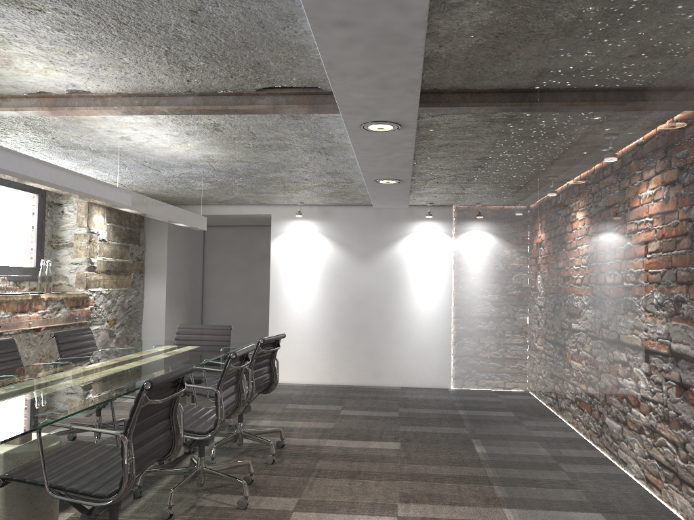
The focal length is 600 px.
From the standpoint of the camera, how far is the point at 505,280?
11.3 feet

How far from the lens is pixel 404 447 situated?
175 inches

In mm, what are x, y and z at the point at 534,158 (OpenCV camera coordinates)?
(858, -464, 2750)

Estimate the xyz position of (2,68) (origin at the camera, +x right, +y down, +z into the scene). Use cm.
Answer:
(-156, -87, 272)

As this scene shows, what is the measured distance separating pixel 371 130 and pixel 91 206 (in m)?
4.04

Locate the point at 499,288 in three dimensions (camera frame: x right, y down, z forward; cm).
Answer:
(93, 18, 366)

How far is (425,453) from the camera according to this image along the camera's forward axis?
429cm

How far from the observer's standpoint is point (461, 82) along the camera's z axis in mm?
2805

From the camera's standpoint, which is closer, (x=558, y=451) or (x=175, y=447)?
(x=558, y=451)

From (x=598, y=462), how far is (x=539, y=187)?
1239 millimetres

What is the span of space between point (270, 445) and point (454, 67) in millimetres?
2677

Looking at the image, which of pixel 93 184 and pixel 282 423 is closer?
pixel 93 184

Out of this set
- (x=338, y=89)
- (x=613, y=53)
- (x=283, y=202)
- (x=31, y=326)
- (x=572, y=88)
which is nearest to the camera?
(x=613, y=53)

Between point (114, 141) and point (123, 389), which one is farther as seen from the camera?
point (114, 141)

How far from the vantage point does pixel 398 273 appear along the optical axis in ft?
23.4

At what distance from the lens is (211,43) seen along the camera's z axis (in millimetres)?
2388

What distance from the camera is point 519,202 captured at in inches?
121

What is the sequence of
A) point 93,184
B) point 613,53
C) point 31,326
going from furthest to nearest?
point 31,326
point 93,184
point 613,53

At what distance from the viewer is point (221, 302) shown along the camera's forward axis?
870cm

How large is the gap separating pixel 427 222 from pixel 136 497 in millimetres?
4698

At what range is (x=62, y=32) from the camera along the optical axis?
7.56 ft

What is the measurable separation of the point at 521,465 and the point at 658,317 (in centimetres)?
177

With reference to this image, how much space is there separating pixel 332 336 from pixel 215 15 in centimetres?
535
